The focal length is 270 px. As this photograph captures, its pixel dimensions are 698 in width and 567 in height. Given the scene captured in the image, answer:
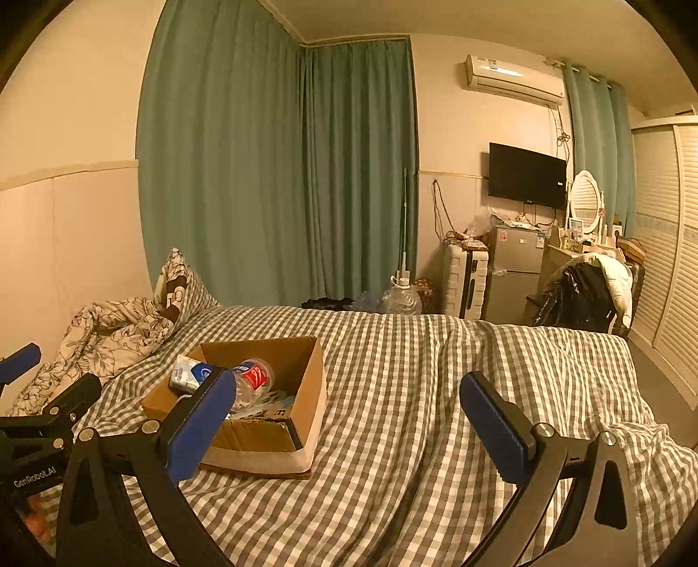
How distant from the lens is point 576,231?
155.1cm

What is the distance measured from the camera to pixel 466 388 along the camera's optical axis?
0.317 feet

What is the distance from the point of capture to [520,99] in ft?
4.820

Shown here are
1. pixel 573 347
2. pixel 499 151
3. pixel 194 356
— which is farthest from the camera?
pixel 499 151

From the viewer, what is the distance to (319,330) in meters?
0.605

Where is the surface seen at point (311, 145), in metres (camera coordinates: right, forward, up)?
(-0.311, 2.005, 1.240)

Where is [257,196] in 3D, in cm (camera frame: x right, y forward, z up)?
(-53.0, 143.4, 55.7)

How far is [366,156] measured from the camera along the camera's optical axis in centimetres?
200.0

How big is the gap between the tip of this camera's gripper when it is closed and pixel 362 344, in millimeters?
421

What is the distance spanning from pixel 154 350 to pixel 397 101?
2.305 m

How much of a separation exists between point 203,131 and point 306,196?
1.275 m

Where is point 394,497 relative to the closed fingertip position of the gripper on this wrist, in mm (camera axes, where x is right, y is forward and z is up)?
(50, 107, -195)

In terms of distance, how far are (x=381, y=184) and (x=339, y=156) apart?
43.3cm

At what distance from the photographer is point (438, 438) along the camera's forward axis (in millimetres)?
307

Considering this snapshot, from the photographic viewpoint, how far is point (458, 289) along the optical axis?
171.8 centimetres

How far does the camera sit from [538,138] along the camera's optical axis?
60.93 inches

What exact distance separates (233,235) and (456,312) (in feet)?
4.907

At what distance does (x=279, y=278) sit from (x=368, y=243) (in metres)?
0.822

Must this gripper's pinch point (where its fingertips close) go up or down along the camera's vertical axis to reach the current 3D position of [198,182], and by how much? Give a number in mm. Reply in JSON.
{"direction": "up", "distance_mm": 522}

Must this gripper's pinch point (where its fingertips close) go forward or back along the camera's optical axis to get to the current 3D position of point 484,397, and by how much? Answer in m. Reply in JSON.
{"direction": "back", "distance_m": 0.046}

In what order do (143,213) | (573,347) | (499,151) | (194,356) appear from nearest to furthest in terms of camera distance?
(194,356)
(573,347)
(143,213)
(499,151)

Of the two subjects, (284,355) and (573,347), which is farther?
(573,347)

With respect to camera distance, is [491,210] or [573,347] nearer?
[573,347]

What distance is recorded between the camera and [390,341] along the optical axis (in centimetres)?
54.3

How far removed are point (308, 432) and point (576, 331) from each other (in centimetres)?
68.2

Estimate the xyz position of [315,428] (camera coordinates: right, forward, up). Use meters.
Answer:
(-0.041, 0.306, -0.170)

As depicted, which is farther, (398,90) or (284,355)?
(398,90)
